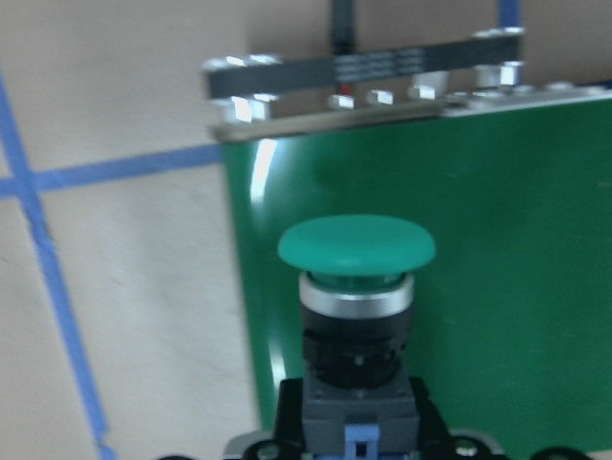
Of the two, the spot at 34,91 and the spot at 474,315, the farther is the spot at 34,91.
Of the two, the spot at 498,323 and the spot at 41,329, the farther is the spot at 41,329.
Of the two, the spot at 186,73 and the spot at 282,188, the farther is the spot at 186,73.
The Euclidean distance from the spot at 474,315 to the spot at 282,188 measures 9.0 centimeters.
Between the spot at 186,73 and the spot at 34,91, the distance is 7.2 centimeters.
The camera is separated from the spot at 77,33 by 22.5 centimeters.
